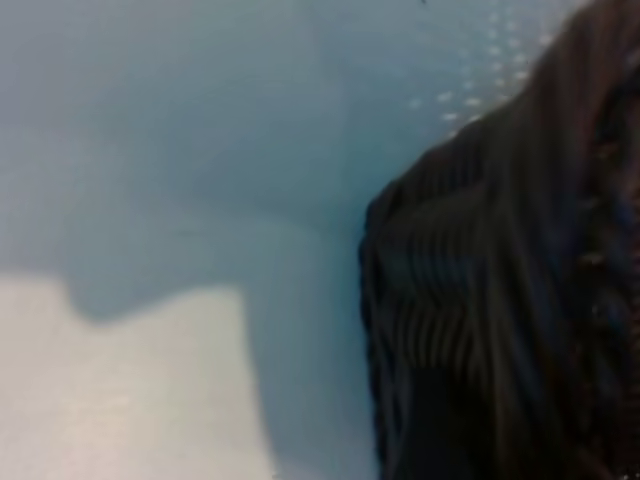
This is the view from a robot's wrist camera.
From the camera, how far is pixel (10, 47)? Round it.
approximately 13 cm
Judging from the image, how far is pixel (1, 355) from pixel (10, 47)? Round it.
approximately 8 cm
depth of pixel (0, 26)
Round it.
approximately 13 cm
the depth at pixel (1, 355)? Round it.
approximately 14 cm
How far away from the viewer does pixel (5, 210) sit? Round it.
approximately 13 cm
how far between pixel (0, 26) and pixel (5, 210)
Round it.
approximately 5 cm
